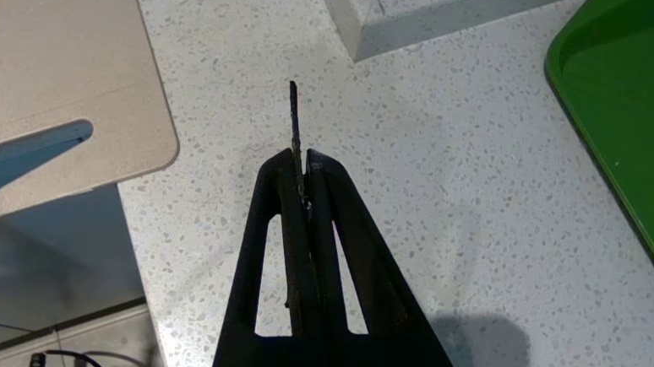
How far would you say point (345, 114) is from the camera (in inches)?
17.09

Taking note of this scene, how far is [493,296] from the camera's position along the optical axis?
15.23 inches

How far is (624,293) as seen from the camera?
0.402m

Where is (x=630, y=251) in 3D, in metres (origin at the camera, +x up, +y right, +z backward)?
(-0.048, 0.210, -0.415)

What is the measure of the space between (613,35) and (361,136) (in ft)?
0.765

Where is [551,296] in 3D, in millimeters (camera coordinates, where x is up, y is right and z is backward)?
(-76, 149, -391)

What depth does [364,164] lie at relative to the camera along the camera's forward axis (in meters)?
0.418

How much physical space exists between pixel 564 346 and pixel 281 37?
30.5 centimetres

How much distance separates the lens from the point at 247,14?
1.496ft

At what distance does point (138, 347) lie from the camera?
103.0cm

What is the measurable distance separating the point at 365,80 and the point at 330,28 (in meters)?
0.057

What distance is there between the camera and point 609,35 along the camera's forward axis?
1.593 feet

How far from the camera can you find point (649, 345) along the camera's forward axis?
15.40 inches

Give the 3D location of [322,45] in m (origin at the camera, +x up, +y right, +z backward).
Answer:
(0.113, -0.005, -0.456)

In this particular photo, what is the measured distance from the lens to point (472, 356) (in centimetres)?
37.6

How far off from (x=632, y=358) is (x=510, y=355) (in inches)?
3.13
